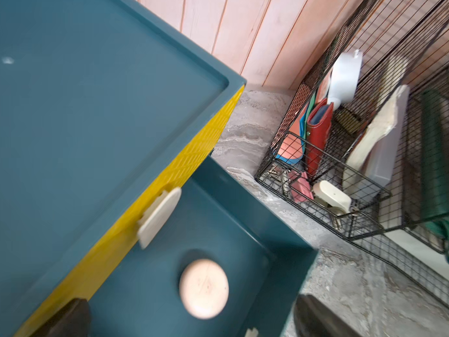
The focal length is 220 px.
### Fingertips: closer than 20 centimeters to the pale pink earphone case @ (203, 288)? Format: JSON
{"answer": true}

